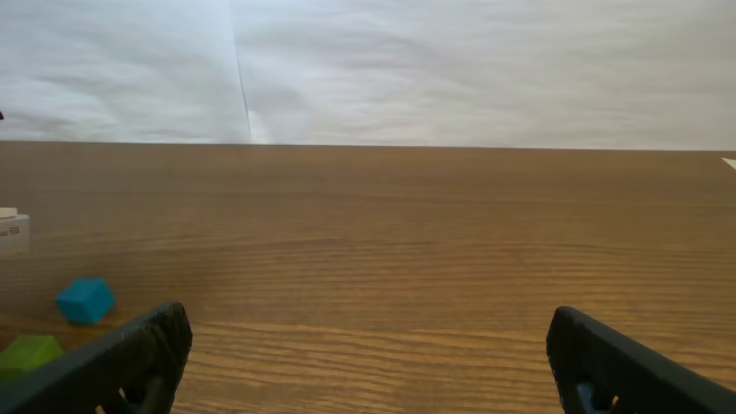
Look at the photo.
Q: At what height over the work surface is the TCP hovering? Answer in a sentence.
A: I'd estimate 17.5 centimeters.
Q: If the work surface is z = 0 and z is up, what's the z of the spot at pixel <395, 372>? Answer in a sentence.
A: Its height is 0.0 centimeters.
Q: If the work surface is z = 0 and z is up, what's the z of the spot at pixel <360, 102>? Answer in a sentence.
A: Its height is 7.5 centimeters.
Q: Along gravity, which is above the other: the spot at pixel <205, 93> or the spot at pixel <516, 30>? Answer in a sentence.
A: The spot at pixel <516, 30> is higher.
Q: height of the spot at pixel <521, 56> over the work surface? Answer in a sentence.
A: Its height is 14.5 centimeters.
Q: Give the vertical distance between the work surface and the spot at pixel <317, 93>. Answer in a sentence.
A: It's 8.7 centimeters up.
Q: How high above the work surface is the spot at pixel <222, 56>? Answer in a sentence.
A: It's 14.3 centimeters up.
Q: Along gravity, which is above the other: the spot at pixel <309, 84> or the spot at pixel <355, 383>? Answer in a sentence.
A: The spot at pixel <309, 84> is higher.
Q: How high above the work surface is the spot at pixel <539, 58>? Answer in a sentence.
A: Its height is 14.1 centimeters.
